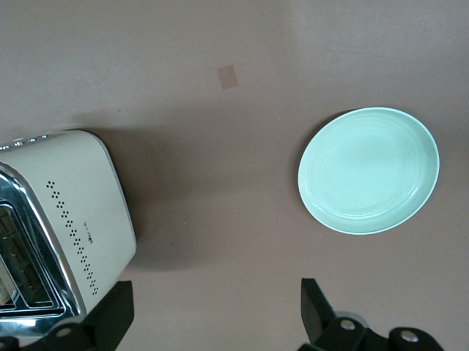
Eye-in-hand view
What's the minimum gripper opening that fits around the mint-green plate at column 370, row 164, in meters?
Maybe 0.199 m.
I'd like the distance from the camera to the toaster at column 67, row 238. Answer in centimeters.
About 34.1 cm from the camera.
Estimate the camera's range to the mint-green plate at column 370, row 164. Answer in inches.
I'd say 16.7 in.
